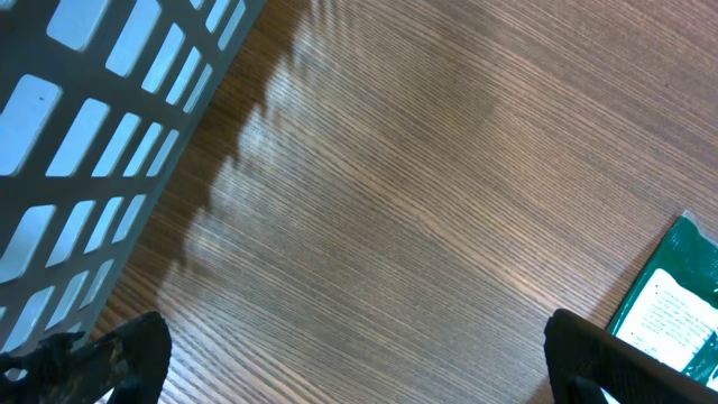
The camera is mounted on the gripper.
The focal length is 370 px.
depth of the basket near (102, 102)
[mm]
142 mm
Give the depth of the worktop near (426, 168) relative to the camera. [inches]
9.5 in
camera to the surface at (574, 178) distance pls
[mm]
243 mm
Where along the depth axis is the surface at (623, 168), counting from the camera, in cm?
24.3 cm
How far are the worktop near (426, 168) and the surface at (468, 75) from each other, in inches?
2.7 in
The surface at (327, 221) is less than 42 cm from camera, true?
yes
